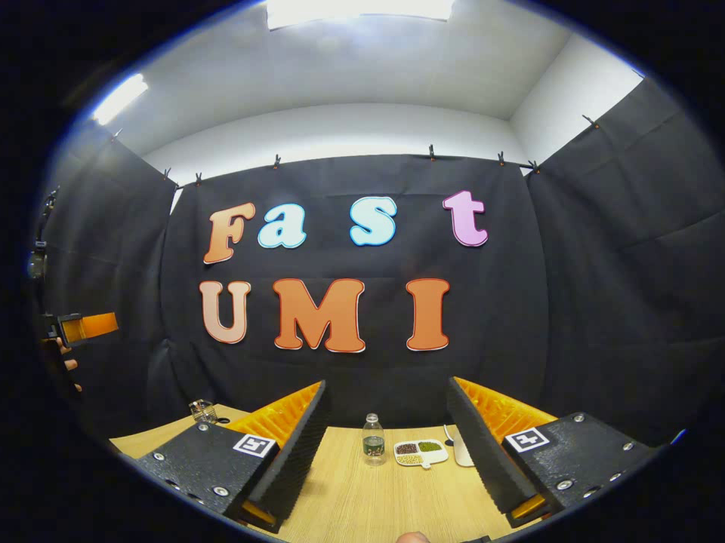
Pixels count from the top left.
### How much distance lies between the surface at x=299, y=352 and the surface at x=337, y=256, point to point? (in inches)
approx. 17.5 in

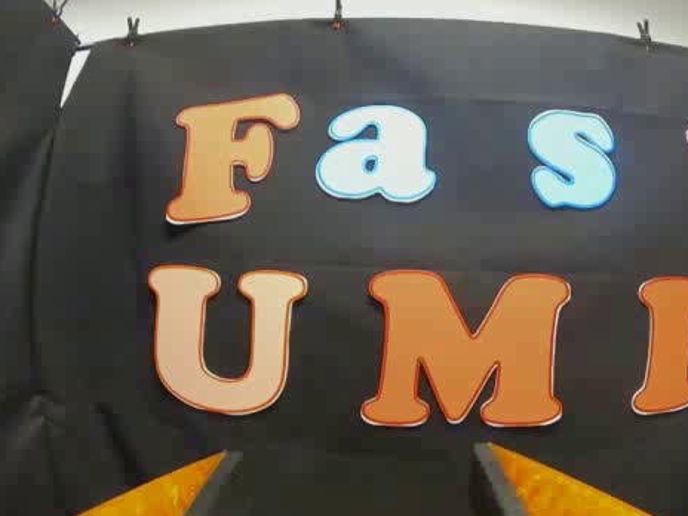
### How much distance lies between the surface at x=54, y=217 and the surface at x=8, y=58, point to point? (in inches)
approx. 18.0 in

